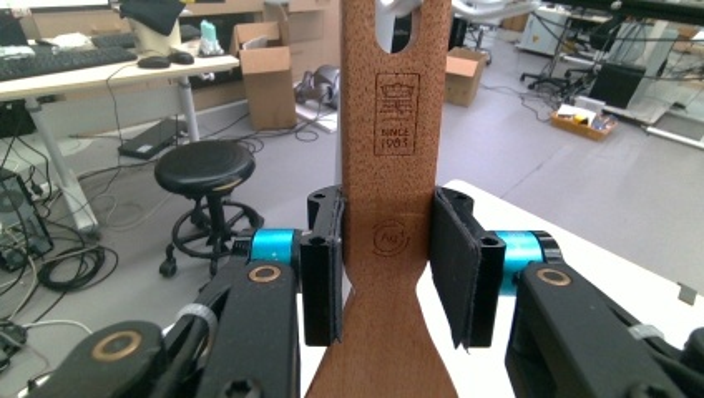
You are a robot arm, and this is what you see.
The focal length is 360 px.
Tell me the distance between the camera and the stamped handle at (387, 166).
0.09 meters
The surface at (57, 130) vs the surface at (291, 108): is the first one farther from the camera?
no
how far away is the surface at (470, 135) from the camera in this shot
2.53 meters
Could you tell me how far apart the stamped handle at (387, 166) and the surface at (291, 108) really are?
2.32 meters
